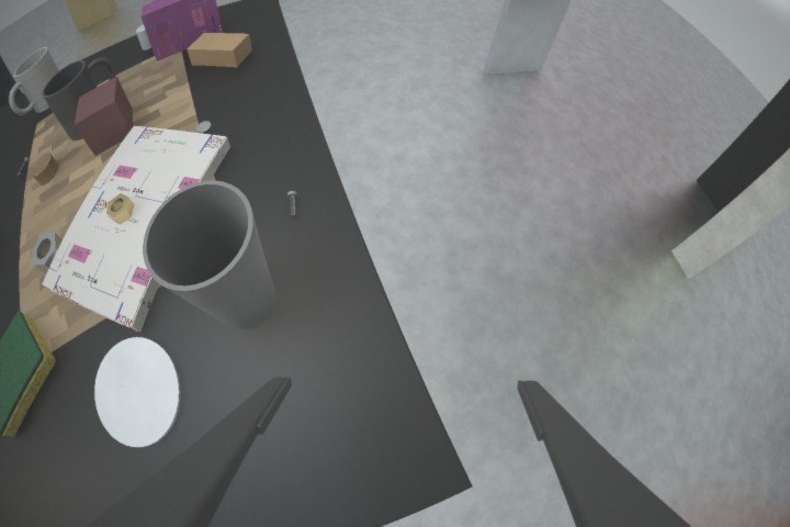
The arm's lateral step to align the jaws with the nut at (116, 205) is 30.2 centimetres to the left.
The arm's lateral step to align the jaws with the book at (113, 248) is 29.1 centimetres to the left.
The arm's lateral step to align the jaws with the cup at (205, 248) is 15.8 centimetres to the left.
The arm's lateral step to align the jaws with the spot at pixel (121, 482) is 24.7 centimetres to the left.
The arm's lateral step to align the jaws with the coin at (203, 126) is 25.1 centimetres to the left.
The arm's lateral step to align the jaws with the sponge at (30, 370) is 35.8 centimetres to the left.
